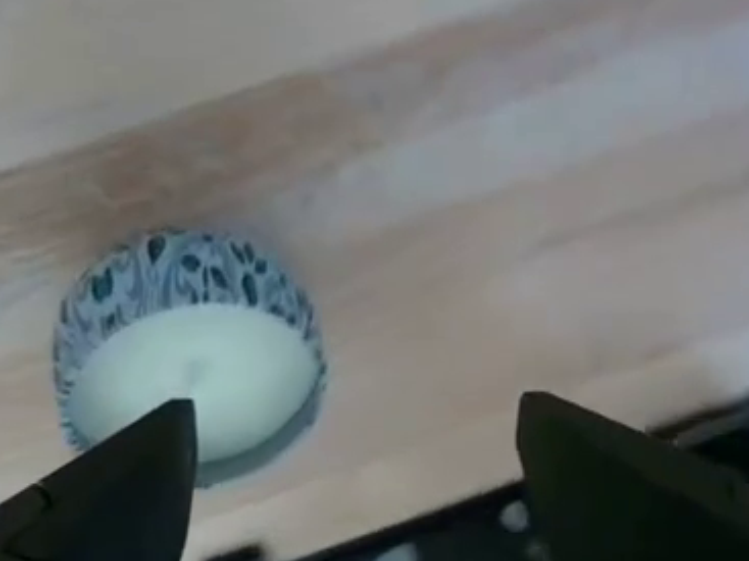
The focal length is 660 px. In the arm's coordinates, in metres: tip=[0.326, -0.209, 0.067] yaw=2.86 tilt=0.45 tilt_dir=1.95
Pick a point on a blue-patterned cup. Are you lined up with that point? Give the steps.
Blue-patterned cup: pixel (186, 345)
Going straight down, the gripper lands at: (271, 245)
Gap right in the image ≈ -0.023 m
Gap up in the image ≈ -0.012 m
Image right, in the arm's axes = (cos(yaw), sin(yaw)) = (cos(2.86), sin(2.86)) = (-0.961, 0.278)
Image up, in the arm's axes = (-sin(yaw), cos(yaw)) = (-0.278, -0.961)
Move = gap right × image right + gap up × image up = -0.023 × (-0.961, 0.278) + (-0.012) × (-0.278, -0.961) = (0.025, 0.005) m
New position = tip + move = (0.326, -0.209) + (0.025, 0.005) = (0.351, -0.204) m
Distance to move = √(0.025² + 0.005²) = 0.025 m
Lined up (within 0.02 m)? 0.025 ≥ 0.02, so no
